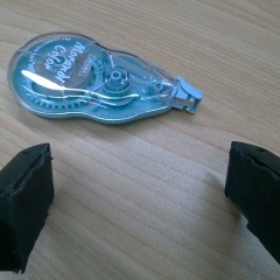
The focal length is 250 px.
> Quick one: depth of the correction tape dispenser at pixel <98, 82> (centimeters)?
Looks like 11.8 centimeters.
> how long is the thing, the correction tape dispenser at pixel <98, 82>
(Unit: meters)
It's about 0.093 meters long.
